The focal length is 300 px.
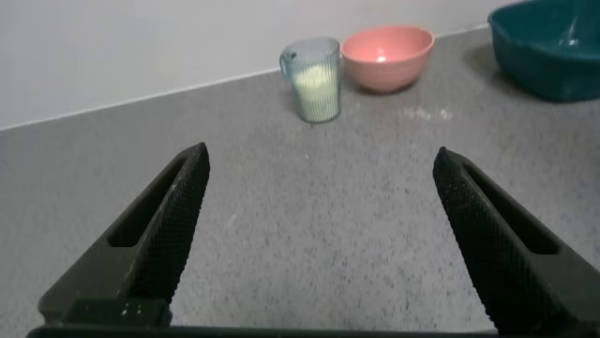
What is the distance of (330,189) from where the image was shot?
14.99 inches

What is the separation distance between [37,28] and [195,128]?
1.231ft

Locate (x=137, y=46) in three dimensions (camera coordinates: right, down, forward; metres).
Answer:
(-0.323, -0.250, 0.619)

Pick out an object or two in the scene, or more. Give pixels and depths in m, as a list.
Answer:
- cup [314, 79]: 0.432 m

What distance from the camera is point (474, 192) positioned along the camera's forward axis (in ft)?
0.310

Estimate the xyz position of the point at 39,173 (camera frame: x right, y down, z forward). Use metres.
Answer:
(-0.461, 0.010, 0.543)

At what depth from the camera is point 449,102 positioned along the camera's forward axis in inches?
18.26

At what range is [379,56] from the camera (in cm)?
55.5

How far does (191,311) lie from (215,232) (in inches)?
3.67

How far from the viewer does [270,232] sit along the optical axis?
0.350m

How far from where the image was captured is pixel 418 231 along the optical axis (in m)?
0.314

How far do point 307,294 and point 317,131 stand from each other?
258mm

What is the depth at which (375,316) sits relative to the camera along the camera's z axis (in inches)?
10.31

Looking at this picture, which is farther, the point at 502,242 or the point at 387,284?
the point at 387,284

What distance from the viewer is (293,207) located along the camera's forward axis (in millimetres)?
371

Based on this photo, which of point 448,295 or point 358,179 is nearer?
point 448,295

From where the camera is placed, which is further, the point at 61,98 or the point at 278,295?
the point at 61,98

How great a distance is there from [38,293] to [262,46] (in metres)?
0.547
